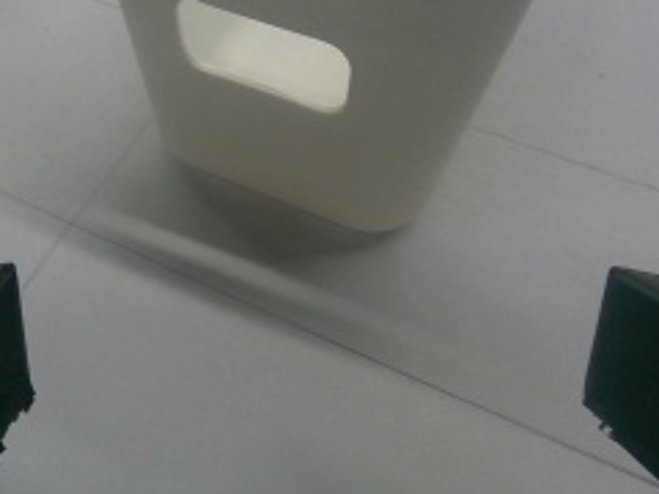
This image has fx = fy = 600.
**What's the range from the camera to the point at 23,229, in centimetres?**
roughly 17.7 cm

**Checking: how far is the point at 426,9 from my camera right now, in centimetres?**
roughly 10.5 cm

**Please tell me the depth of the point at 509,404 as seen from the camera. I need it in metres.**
roughly 0.166 m

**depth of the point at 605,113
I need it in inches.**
roughly 8.7 in

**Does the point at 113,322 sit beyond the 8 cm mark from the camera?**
yes

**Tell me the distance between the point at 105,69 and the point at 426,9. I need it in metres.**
roughly 0.148 m

